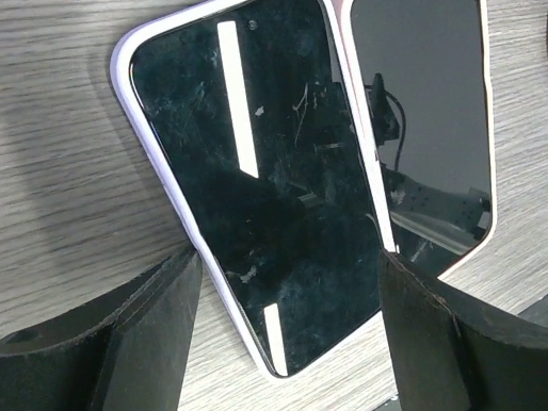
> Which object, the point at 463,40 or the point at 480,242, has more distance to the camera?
point at 480,242
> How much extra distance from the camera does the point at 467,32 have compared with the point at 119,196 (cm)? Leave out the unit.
3.8
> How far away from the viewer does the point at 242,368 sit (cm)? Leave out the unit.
18.2
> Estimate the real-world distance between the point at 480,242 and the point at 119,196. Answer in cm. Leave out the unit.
18.7
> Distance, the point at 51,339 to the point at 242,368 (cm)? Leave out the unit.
12.4
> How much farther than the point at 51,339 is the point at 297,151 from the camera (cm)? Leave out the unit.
8.0
